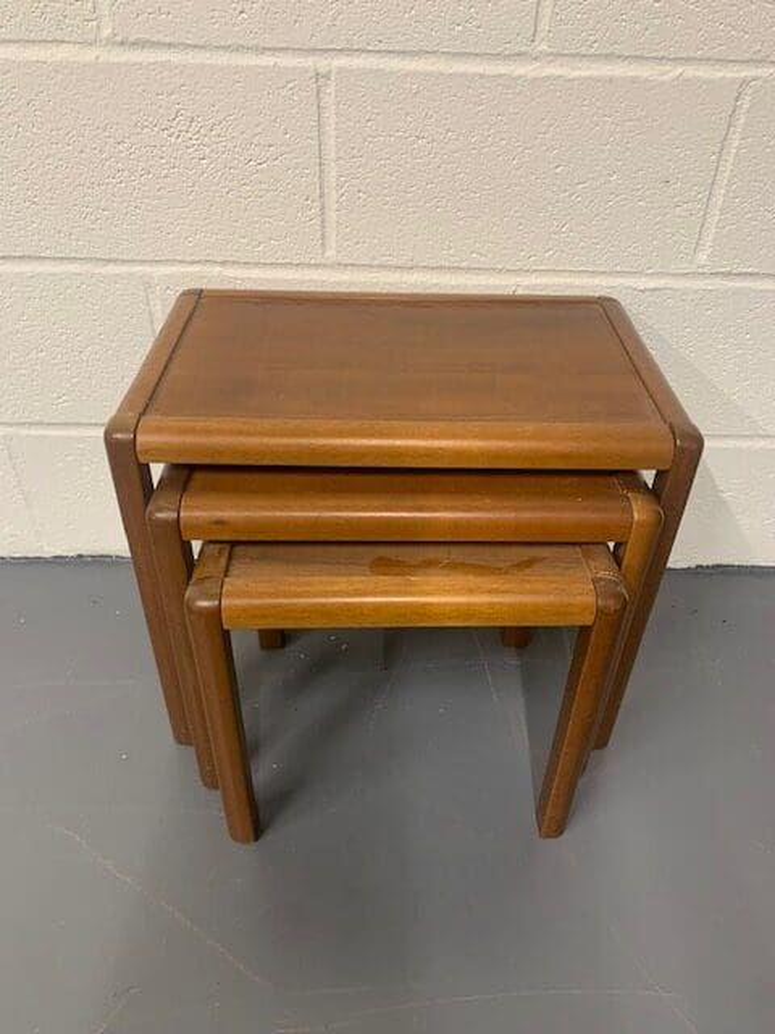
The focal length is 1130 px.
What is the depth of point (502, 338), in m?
1.03
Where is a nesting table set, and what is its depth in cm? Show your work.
Location: (396, 490)
Edge pixels: (120, 504), (691, 480)
Apparent size = √((691 - 120)² + (504 - 480)²) = 572 px
Real size ≈ 45.5 cm
Depth = focal length × real size / apparent size = 1130 × 45.5 / 572 = 89.9 cm
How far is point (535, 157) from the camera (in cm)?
107.9
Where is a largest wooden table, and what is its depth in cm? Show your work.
Location: (396, 403)
Edge pixels: (110, 422), (672, 398)
Apparent size = √((672 - 110)² + (422 - 398)²) = 563 px
Real size ≈ 46.5 cm
Depth = focal length × real size / apparent size = 1130 × 46.5 / 563 = 93.3 cm
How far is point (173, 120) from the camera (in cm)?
105.4
